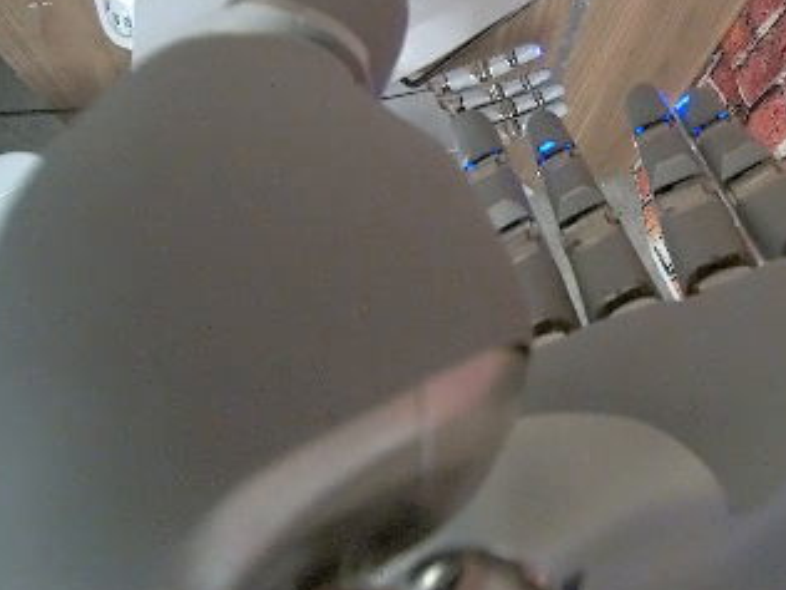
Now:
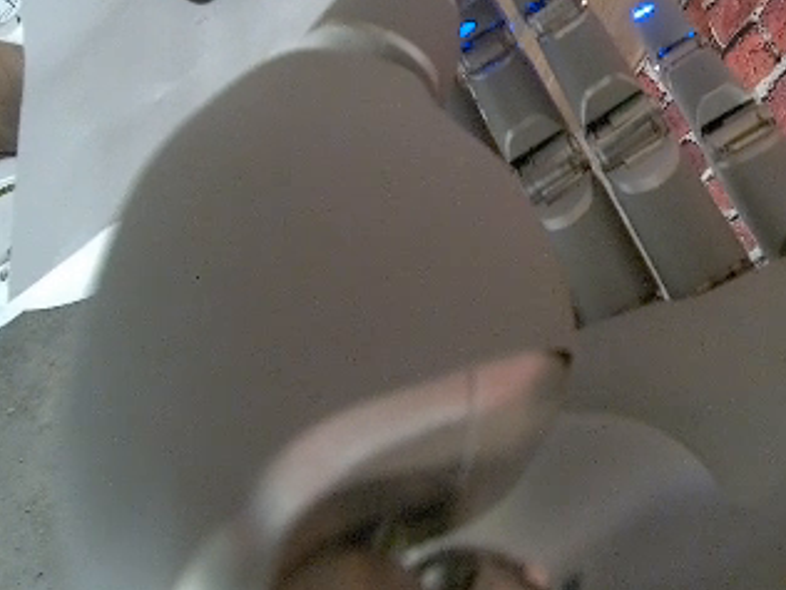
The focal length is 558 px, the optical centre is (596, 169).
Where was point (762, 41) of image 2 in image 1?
out of view
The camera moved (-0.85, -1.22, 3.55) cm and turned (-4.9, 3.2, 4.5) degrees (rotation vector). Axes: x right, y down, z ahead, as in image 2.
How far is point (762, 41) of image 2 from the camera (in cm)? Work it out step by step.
In image 1: out of view, so can't triangulate
Depth by eye ≈ 66.8 cm
